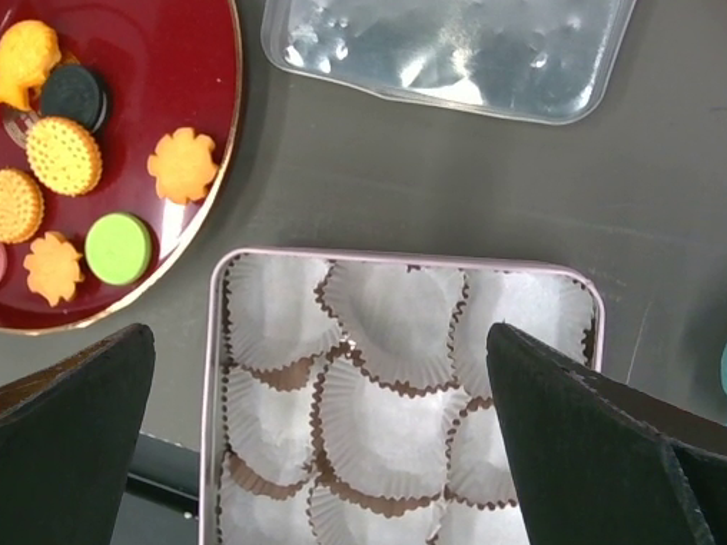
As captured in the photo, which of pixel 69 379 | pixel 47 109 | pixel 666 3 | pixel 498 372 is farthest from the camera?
pixel 47 109

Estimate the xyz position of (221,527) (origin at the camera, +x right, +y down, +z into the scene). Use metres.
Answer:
(-0.078, 0.139, 0.303)

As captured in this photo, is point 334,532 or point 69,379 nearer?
point 69,379

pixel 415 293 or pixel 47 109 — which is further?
pixel 47 109

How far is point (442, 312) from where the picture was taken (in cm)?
28.2

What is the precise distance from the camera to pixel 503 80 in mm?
292

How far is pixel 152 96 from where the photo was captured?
13.15 inches

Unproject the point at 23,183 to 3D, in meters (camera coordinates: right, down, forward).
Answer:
(-0.218, -0.057, 0.344)

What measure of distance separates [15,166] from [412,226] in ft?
0.881

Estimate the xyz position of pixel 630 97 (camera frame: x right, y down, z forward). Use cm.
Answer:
(13.3, -8.7, 28.4)

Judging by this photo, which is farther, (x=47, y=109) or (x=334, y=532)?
(x=47, y=109)

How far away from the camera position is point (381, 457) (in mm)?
296

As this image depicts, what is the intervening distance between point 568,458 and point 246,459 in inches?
9.53

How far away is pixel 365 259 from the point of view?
10.21 inches

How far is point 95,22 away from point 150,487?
303 millimetres

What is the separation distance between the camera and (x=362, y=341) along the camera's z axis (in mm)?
285

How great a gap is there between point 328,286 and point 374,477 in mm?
101

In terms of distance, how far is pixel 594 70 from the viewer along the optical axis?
0.925 ft

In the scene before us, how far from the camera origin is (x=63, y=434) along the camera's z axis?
0.095 metres

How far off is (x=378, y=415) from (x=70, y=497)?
0.671 feet

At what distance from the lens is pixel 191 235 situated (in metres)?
0.309

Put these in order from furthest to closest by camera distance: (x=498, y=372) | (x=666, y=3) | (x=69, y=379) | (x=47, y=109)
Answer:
1. (x=47, y=109)
2. (x=666, y=3)
3. (x=498, y=372)
4. (x=69, y=379)

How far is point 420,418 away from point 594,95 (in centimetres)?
18.5
